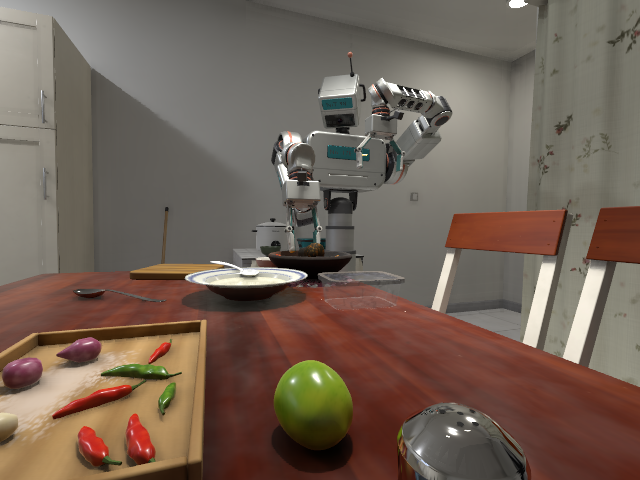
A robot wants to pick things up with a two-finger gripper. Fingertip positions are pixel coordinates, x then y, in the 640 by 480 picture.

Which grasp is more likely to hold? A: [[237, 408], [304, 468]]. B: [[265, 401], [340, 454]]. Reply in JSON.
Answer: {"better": "B", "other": "misses"}

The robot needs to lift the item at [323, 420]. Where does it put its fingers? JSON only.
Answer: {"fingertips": [[270, 394], [364, 450]]}

